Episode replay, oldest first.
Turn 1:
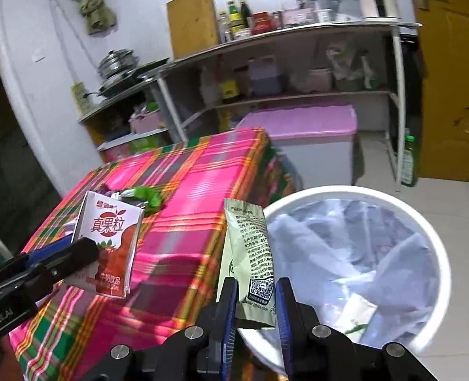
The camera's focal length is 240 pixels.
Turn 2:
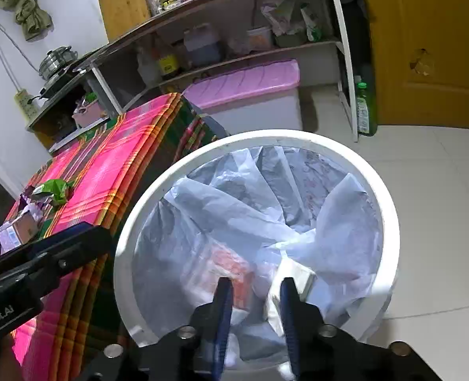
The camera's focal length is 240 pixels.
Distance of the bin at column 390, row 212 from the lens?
14.9 centimeters

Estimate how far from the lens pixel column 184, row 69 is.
117.4 centimeters

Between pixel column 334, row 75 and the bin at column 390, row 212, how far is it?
128.4 centimeters

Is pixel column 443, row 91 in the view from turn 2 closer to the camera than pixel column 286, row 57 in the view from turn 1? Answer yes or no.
Yes

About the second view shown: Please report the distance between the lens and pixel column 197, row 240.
28.7 centimeters

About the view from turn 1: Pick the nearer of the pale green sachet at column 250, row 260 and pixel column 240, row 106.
The pale green sachet at column 250, row 260

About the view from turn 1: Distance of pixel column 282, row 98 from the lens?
115.1 centimeters

